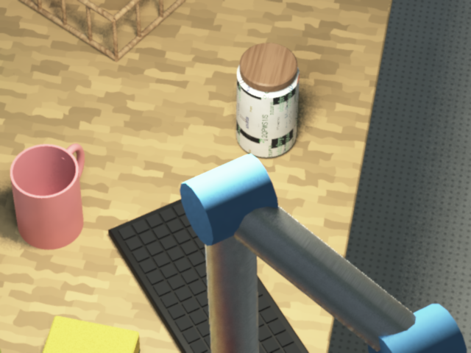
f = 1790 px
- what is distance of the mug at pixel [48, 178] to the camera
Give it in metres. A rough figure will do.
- about 2.2 m
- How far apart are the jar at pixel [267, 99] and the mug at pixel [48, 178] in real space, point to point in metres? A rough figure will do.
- about 0.3 m
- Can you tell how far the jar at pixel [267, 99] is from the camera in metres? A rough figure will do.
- about 2.2 m
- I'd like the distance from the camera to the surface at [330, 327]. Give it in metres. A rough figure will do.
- about 2.2 m
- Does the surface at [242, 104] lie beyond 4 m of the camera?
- no
